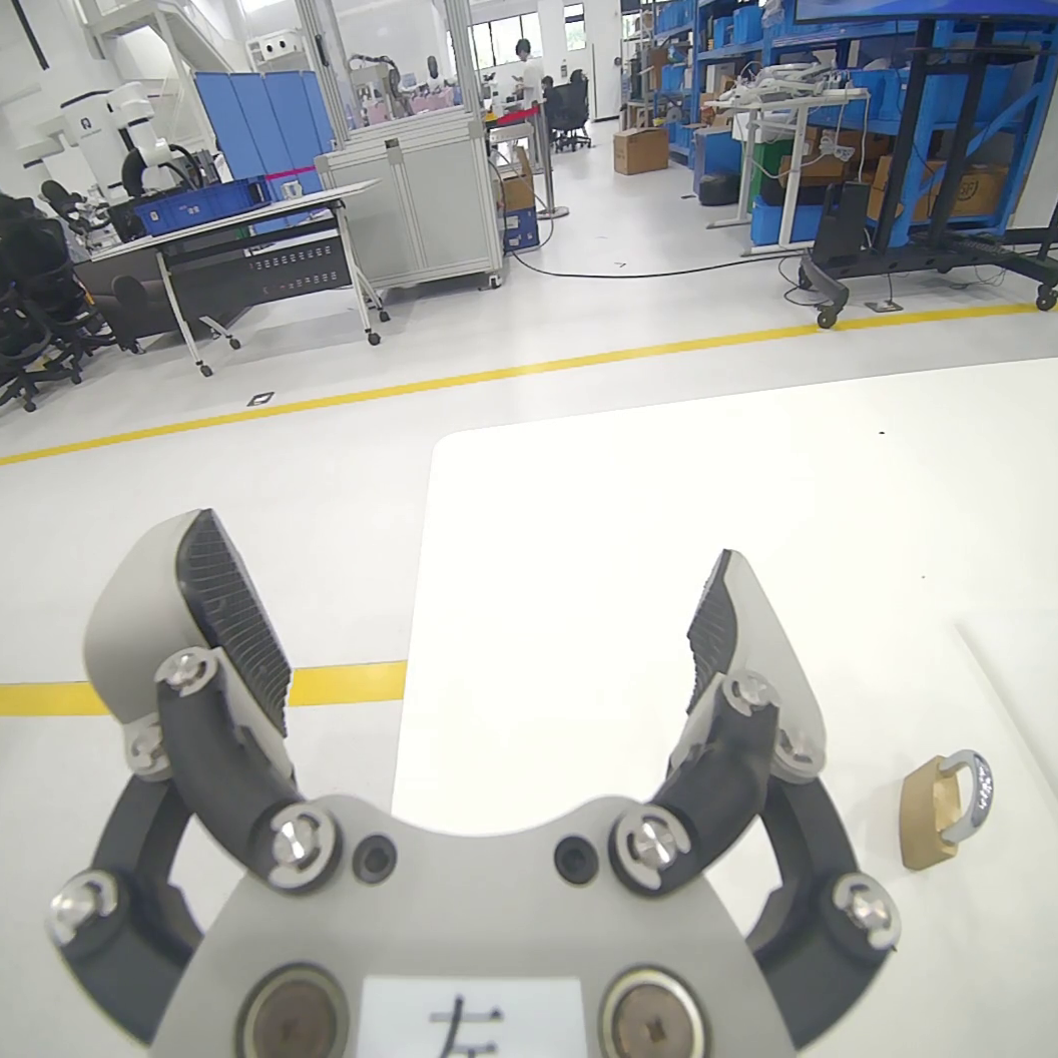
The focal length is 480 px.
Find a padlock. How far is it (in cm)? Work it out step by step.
Location: (940, 810)
Opposite edges: (945, 757), (945, 861)
Span in the image = 861 − 757 = 104 px
True span ≈ 4.4 cm
Depth = focal length × true span ÷ span in the image = 480 × 4.4 ÷ 104 = 20.3 cm
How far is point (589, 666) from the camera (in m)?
0.308
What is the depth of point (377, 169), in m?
2.716
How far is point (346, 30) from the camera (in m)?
2.683
